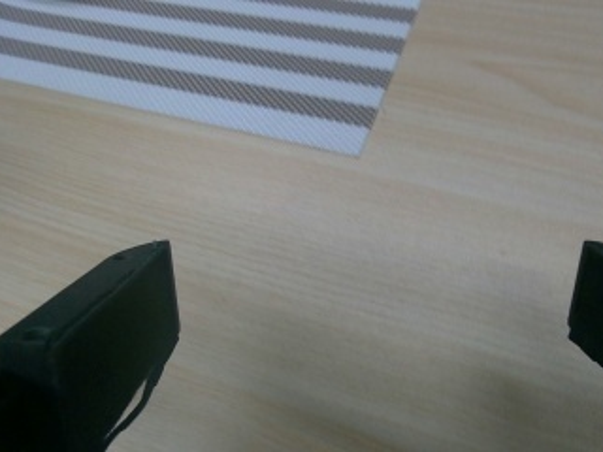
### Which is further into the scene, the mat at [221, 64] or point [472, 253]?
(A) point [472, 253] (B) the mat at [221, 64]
B

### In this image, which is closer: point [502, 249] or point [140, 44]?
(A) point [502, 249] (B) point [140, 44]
A

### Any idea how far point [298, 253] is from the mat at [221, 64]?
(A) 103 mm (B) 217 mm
A

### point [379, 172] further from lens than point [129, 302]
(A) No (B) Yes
B

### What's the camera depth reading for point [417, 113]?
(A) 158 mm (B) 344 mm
A

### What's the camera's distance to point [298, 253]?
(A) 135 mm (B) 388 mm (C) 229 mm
A

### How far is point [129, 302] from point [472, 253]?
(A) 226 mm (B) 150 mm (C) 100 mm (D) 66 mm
C

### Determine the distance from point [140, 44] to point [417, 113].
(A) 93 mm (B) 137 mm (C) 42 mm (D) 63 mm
B

